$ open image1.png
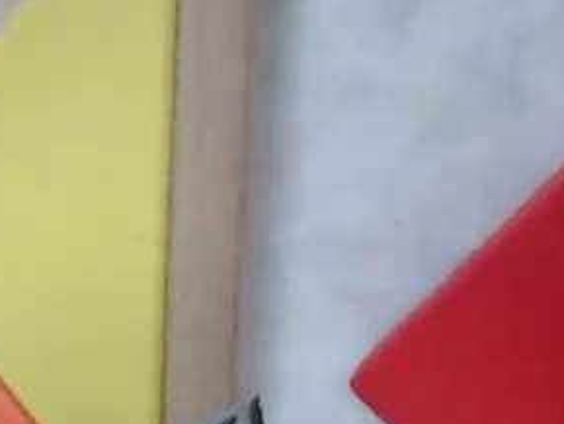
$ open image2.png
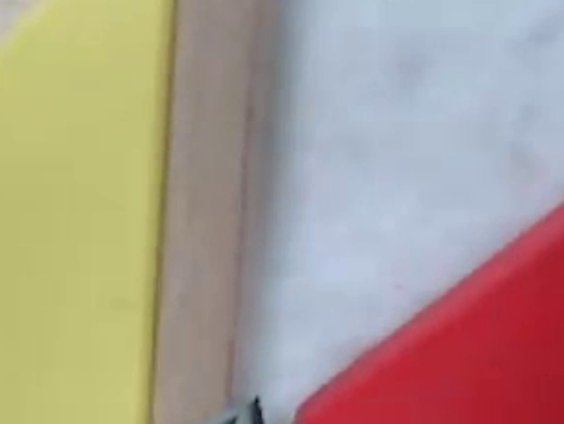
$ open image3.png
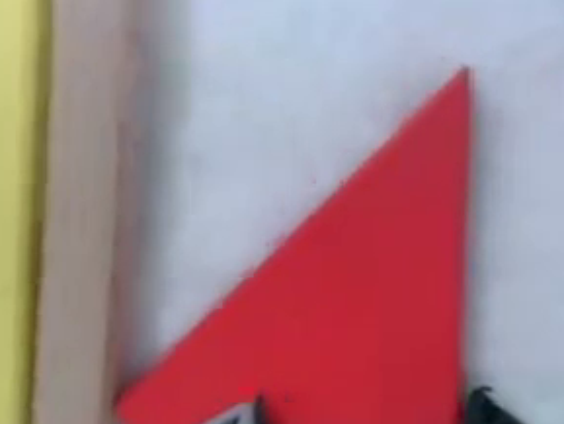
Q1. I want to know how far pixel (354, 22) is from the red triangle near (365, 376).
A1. Taking depth into account, pixel (354, 22) and the red triangle near (365, 376) are 4.7 cm apart.

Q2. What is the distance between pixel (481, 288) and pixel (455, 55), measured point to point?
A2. Pixel (455, 55) lies at a distance from pixel (481, 288) of about 3.1 cm.

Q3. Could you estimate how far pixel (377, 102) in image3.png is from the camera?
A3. The image puts pixel (377, 102) in image3.png at a depth of 11.6 cm.

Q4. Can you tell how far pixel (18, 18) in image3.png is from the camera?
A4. Pixel (18, 18) in image3.png sits 11.8 cm from the camera.

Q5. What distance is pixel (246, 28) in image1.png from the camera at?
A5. The scene depth at pixel (246, 28) in image1.png is 12.7 cm.

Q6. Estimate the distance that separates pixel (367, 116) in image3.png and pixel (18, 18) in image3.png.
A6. As the crow flies, pixel (367, 116) in image3.png to pixel (18, 18) in image3.png is 4.7 cm.

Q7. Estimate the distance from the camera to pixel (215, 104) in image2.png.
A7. Pixel (215, 104) in image2.png sits 11.6 cm from the camera.

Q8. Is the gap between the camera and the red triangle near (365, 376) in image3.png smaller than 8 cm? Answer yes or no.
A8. No

